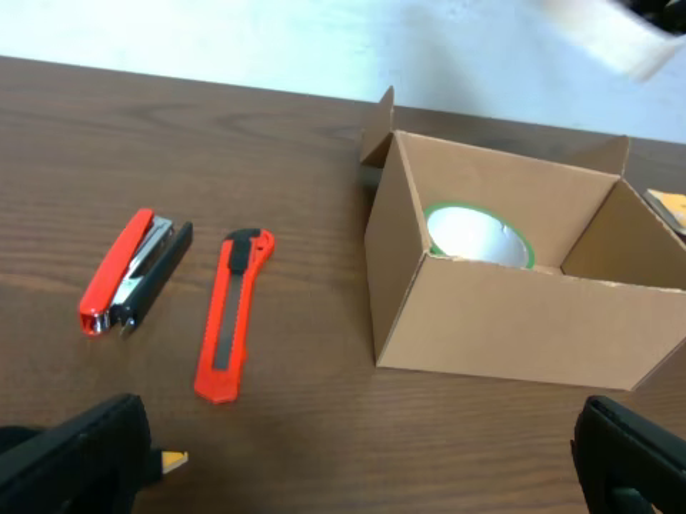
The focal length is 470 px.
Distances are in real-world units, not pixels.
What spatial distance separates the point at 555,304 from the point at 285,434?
6.40 inches

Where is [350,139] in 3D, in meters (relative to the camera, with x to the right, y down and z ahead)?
(0.009, -0.134, 0.526)

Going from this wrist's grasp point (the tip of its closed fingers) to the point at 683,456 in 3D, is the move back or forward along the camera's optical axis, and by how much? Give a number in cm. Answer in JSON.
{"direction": "back", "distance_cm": 2.9}

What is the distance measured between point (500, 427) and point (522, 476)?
1.17 inches

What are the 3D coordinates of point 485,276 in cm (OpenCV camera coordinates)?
(7.2, 1.0, 23.1)

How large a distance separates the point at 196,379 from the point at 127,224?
0.15 metres

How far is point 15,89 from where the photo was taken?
457 millimetres

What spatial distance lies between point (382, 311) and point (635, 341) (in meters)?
0.16

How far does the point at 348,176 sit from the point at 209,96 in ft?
0.66

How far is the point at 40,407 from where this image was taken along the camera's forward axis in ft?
0.76

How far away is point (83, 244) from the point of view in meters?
0.32

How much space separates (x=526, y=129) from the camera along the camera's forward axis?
2.211ft

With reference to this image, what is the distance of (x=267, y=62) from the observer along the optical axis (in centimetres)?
56.1

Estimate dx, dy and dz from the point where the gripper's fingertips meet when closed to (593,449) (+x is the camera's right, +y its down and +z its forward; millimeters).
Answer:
(46, 3, -9)

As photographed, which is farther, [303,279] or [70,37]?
[70,37]

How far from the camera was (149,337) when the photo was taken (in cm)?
27.6

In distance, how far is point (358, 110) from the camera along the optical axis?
23.35 inches

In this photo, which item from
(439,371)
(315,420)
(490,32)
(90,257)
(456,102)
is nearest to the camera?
(315,420)

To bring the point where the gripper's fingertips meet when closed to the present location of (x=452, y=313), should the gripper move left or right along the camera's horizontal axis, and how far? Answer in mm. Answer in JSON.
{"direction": "right", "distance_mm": 57}

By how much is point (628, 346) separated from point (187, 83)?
51.8 centimetres

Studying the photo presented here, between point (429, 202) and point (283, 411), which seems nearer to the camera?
point (283, 411)

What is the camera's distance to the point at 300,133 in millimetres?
512

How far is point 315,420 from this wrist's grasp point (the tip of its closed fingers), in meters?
0.17

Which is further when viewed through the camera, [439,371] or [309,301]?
[309,301]

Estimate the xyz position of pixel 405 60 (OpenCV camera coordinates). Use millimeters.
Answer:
(80, -252, 592)

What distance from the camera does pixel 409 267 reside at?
24.9 centimetres

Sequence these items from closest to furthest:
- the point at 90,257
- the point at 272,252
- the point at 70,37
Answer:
1. the point at 90,257
2. the point at 272,252
3. the point at 70,37
